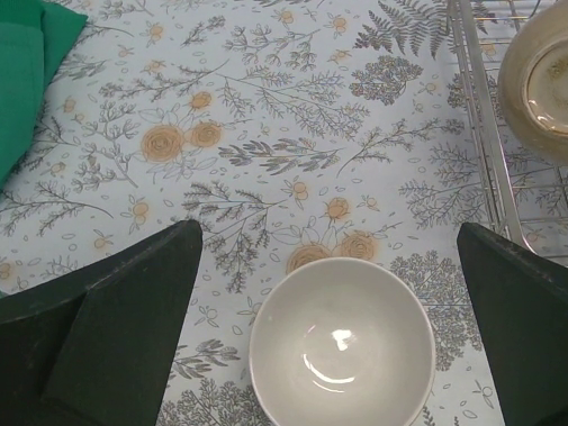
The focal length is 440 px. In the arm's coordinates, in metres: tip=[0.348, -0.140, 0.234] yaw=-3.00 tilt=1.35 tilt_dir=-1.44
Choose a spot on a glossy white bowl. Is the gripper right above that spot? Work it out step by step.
Glossy white bowl: pixel (343, 341)
Spot straight below the gripper: (324, 327)
Offset right in the picture ~ 0.015 m
Offset up in the picture ~ -0.010 m
Picture right, in the arm's axes = (cos(yaw), sin(yaw)) = (cos(-3.00), sin(-3.00)) = (-0.990, -0.141)
Picture up, in the arm's axes = (-sin(yaw), cos(yaw)) = (0.141, -0.990)
Move = offset right * picture right + offset up * picture up = 0.015 * (-0.990, -0.141) + (-0.010) * (0.141, -0.990) = (-0.016, 0.008) m
New position = tip + move = (0.348, -0.140) + (-0.016, 0.008) = (0.332, -0.132) m
Distance to move = sqrt((-0.016)**2 + 0.008**2) = 0.018 m
Lined up (within 0.02 m)? 0.018 < 0.02, so yes
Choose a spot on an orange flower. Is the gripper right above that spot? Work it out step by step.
Orange flower: pixel (163, 141)
Spot straight below the gripper: (324, 327)
Offset right in the picture ~ -0.151 m
Offset up in the picture ~ 0.165 m
Picture right, in the arm's axes = (cos(yaw), sin(yaw)) = (cos(-3.00), sin(-3.00)) = (-0.990, -0.141)
Picture up, in the arm's axes = (-sin(yaw), cos(yaw)) = (0.141, -0.990)
Move = offset right * picture right + offset up * picture up = -0.151 * (-0.990, -0.141) + 0.165 * (0.141, -0.990) = (0.173, -0.142) m
New position = tip + move = (0.348, -0.140) + (0.173, -0.142) = (0.521, -0.282) m
Distance to move = sqrt(0.173**2 + (-0.142)**2) = 0.224 m
Lined up (within 0.02 m)? 0.224 >= 0.02, so no
